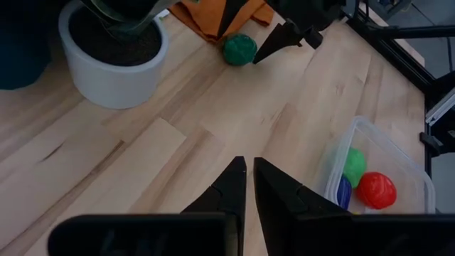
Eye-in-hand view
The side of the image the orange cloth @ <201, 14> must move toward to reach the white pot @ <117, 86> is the left.
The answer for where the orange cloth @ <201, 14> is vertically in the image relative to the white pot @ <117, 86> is up.
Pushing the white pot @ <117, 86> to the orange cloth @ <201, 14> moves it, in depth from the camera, farther
